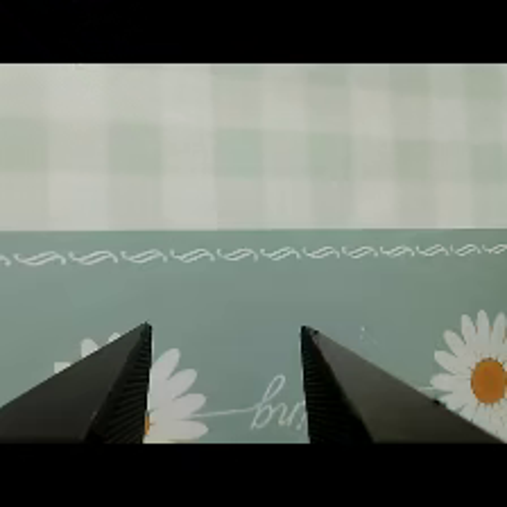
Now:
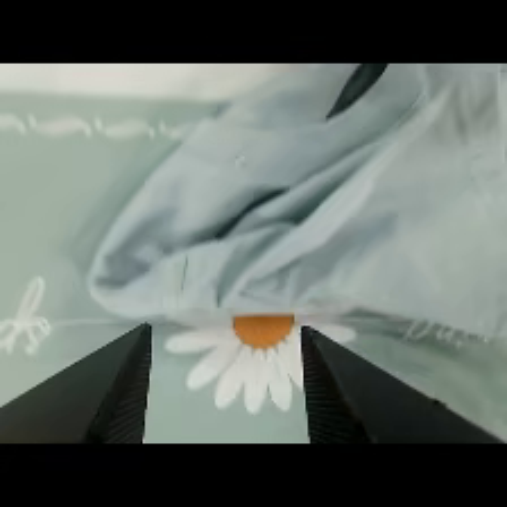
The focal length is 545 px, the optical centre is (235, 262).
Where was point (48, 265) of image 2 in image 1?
out of view
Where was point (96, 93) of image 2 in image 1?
out of view
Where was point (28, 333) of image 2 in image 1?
out of view
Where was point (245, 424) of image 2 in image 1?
out of view
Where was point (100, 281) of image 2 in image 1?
out of view
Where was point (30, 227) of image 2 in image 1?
out of view
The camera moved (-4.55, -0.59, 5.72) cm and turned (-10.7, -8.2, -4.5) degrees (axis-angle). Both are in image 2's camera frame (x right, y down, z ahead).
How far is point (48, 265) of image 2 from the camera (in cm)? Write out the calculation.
In image 1: out of view, so can't triangulate
Estimated depth ≈ 31.5 cm
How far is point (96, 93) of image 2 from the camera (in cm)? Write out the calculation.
In image 1: out of view, so can't triangulate
Estimated depth ≈ 31.5 cm
